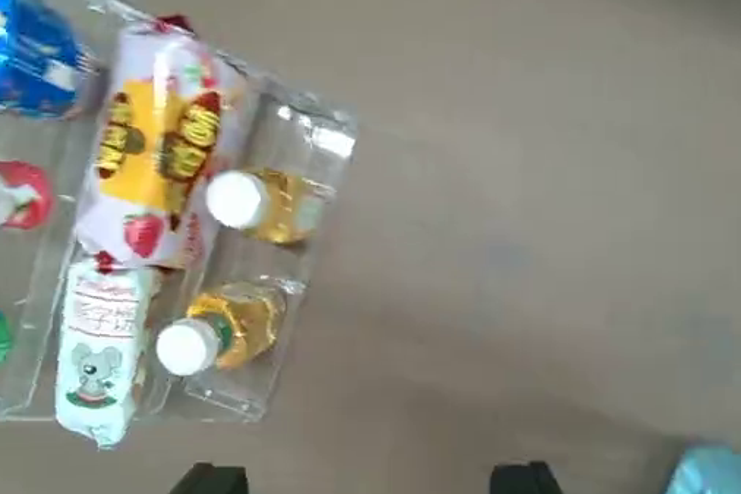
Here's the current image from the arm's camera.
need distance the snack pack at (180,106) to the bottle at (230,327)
Roughly 17.1 centimeters.
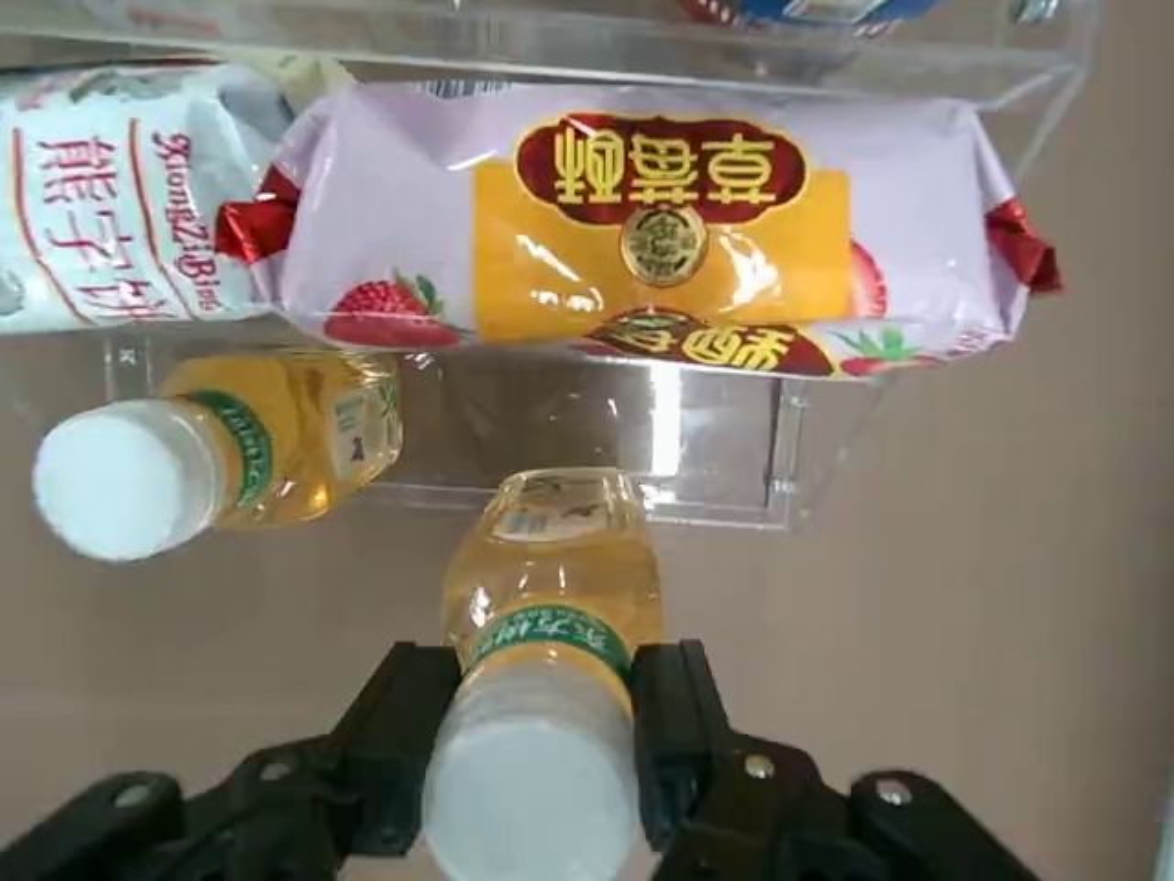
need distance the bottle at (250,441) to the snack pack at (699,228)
Roughly 14.5 centimeters.
